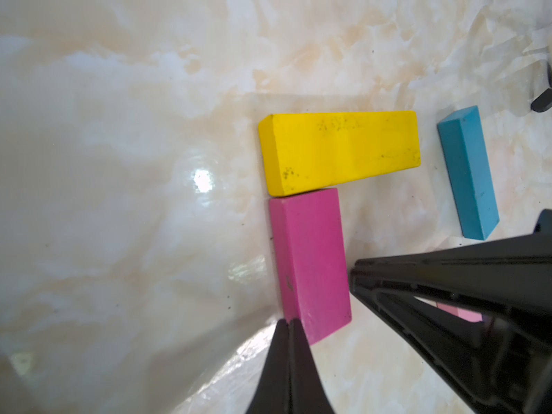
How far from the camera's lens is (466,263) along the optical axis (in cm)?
9.0

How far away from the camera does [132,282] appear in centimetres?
8.2

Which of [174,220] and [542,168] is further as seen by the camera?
[542,168]

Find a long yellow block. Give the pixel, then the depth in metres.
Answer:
(338, 150), 0.099 metres

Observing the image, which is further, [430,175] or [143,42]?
[430,175]

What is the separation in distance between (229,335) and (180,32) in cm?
11.0

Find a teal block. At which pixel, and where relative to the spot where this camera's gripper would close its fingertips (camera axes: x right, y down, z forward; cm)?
(468,175), offset (12.8, -6.9, 5.7)

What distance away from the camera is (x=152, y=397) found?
0.086 m

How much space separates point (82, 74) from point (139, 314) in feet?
0.243

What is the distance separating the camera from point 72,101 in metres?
0.073

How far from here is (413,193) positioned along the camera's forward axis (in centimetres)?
14.7

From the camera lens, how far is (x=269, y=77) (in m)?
0.100

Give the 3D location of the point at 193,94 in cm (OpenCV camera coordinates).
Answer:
(-3.0, -3.9, 8.8)

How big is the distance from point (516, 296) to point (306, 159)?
0.084 meters

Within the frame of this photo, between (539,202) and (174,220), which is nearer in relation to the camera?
(174,220)

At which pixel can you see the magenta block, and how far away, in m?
(307, 264), 0.095 m

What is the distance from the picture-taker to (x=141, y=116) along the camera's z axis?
81 millimetres

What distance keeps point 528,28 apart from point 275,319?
1.196ft

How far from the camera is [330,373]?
0.122 meters

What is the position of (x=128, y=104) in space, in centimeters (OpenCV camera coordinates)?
(-4.8, -3.2, 7.9)
